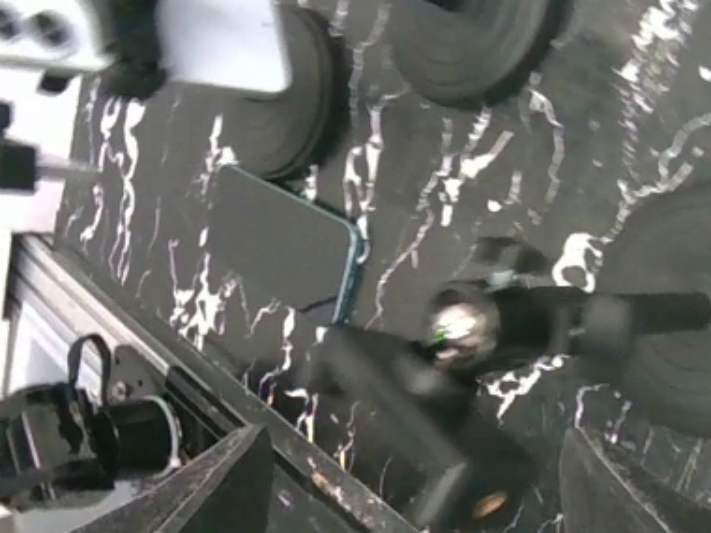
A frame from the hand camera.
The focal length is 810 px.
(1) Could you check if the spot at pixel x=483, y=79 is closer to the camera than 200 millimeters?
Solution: No
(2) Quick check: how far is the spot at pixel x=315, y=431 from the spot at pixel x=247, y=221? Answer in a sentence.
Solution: The distance from the spot at pixel x=315, y=431 to the spot at pixel x=247, y=221 is 154 millimeters.
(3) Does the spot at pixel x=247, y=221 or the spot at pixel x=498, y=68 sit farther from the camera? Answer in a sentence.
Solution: Between the spot at pixel x=247, y=221 and the spot at pixel x=498, y=68, the one lying at greater depth is the spot at pixel x=247, y=221.
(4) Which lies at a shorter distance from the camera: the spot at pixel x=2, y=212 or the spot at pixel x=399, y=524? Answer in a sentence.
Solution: From the camera's viewpoint, the closer of the spot at pixel x=2, y=212 and the spot at pixel x=399, y=524 is the spot at pixel x=399, y=524.
